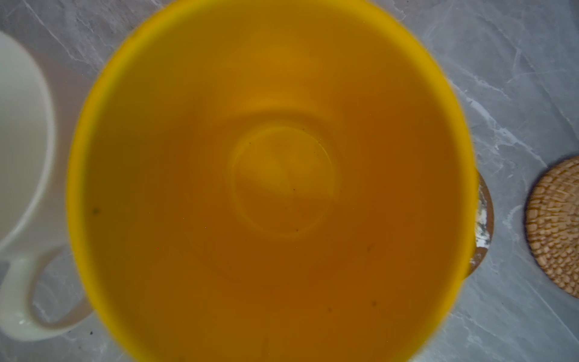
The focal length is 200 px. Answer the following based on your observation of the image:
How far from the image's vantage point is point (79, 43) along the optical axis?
0.198 meters

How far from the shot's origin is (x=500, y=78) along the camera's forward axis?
17.1 cm

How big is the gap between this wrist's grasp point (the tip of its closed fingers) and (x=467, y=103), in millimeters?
207

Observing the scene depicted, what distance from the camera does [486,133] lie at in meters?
0.169

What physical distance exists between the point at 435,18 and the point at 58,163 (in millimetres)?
268

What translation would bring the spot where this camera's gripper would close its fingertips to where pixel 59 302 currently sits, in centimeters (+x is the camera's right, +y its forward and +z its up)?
(-19.8, 8.7, -5.4)

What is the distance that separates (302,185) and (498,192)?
0.551ft

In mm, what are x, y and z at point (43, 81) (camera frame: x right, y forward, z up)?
(-80, 68, 30)

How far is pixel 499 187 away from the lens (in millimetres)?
165

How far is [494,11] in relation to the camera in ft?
0.576

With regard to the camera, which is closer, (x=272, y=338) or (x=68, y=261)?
(x=272, y=338)

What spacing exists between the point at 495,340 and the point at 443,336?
3.8cm

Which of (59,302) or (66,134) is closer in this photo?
(66,134)

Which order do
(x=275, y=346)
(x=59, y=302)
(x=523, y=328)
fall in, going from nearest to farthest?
(x=275, y=346)
(x=523, y=328)
(x=59, y=302)

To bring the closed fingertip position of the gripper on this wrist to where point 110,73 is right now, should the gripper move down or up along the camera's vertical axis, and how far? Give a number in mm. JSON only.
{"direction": "up", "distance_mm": 71}

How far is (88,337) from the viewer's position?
0.177 m

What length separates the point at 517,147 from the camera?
0.166m

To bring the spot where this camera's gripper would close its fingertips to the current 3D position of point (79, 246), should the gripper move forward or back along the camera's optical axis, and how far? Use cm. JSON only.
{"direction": "back", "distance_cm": 5.1}

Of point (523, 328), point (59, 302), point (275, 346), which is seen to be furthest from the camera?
point (59, 302)

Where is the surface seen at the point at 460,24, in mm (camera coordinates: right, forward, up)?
(155, 176, 124)

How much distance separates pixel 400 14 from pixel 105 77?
23.0 cm

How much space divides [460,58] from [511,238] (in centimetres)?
14.4

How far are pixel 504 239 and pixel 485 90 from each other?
0.115 m

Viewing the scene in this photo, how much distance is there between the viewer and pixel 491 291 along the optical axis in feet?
0.525

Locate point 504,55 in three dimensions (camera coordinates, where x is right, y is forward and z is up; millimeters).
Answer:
(189, 172, 96)

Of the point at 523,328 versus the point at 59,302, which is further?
the point at 59,302

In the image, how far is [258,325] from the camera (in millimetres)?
62
